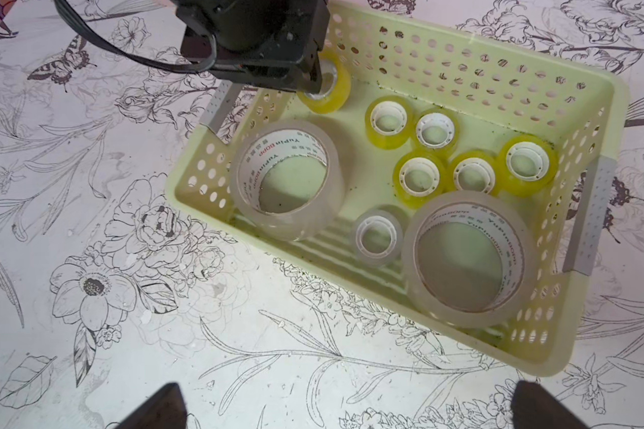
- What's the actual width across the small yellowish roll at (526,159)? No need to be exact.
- about 5 cm
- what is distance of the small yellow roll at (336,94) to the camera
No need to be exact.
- about 31 cm
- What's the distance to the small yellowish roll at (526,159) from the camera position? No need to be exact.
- about 32 cm
